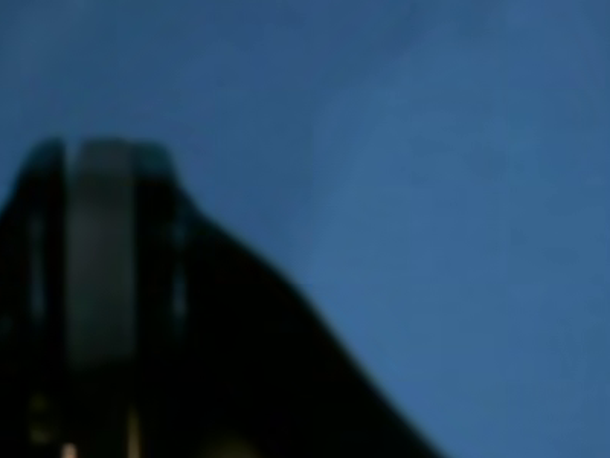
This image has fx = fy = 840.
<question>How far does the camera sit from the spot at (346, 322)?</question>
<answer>20.4 cm</answer>
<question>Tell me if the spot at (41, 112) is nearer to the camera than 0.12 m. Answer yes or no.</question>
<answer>no</answer>
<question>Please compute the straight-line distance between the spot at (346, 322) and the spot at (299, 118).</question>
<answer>4.9 cm</answer>
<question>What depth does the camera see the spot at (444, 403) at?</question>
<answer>21.3 cm</answer>
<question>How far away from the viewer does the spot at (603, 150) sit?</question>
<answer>21.4 cm</answer>
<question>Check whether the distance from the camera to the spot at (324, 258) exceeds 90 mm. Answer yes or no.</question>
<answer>yes</answer>
